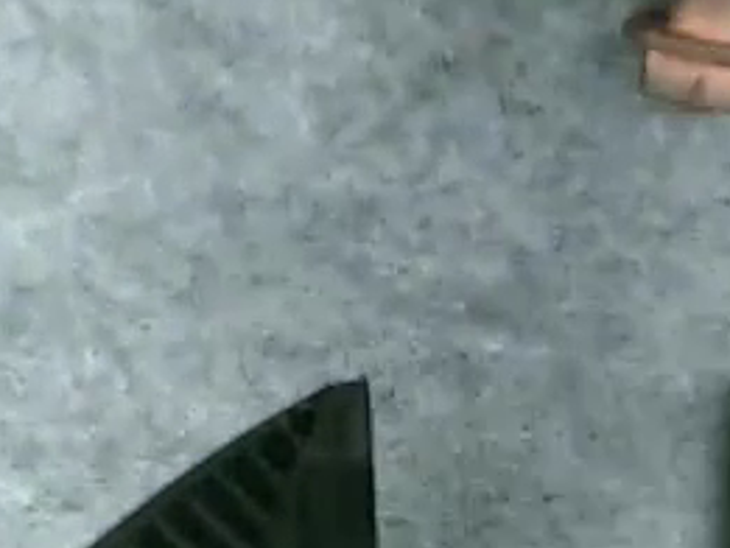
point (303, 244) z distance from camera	18 cm
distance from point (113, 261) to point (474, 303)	5 cm
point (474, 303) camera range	19 cm
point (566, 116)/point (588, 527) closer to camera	Point (566, 116)
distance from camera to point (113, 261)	19 cm
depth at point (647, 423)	19 cm
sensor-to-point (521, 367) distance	19 cm
